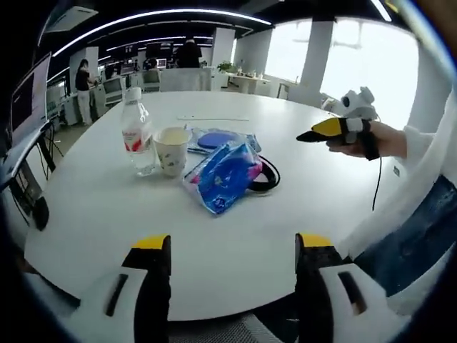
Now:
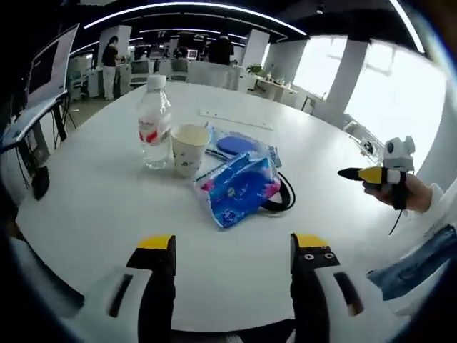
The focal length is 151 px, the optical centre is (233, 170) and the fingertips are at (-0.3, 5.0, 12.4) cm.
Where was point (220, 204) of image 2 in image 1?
[209, 193]
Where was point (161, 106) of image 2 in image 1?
[140, 116]
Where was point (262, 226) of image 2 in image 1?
[253, 207]
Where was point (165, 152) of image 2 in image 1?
[151, 158]
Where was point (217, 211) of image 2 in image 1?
[208, 200]
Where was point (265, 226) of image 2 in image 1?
[256, 206]
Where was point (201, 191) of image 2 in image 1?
[190, 185]
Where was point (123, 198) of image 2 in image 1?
[120, 208]
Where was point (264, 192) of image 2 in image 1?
[248, 175]
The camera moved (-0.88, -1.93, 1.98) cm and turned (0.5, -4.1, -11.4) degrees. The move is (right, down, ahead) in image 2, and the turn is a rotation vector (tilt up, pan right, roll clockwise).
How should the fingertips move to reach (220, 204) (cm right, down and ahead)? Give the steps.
Match in image 1: (209, 193)
Lens distortion: small
With the camera's turn undone = (209, 193) rotated by (-0.5, 4.1, 11.4) degrees = (216, 190)
Shift in y = 190 - 204 = -14 px
Pixels from centre = 190 - 170 = 20 px
Depth = (focal length * move down - pixels from centre * move ahead) / shift = (151 * (-1.93) - 20 * 1.98) / (-14) = (-291.43 - 39.6) / (-14) = -331.03 / (-14) = 23.6 cm
Right of the camera = (x - centre x) * depth / focal length = (220 - 233) * 23.6 / 151 = -2.0 cm
Down from the camera = (y - centre y) * depth / focal length = (204 - 170) * 23.6 / 151 = 5.3 cm
Offset = (right, down, depth) - fingertips = (-2.0, 5.3, 23.6) - (-0.3, 5.0, 12.4) = (-1.7, 0.3, 11.2) cm
Between the fingers? no
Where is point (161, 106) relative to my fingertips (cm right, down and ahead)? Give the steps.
Match in image 1: (140, 116)
Lens distortion: too large to triangulate
Depth ~ 20.3 cm
Right of the camera ~ -11.4 cm
Down from the camera ~ -10.0 cm
Offset = (right, down, depth) - fingertips = (-11.4, -10.0, 20.3) - (-0.3, 5.0, 12.4) = (-11.1, -15.0, 7.9) cm
Between the fingers? no
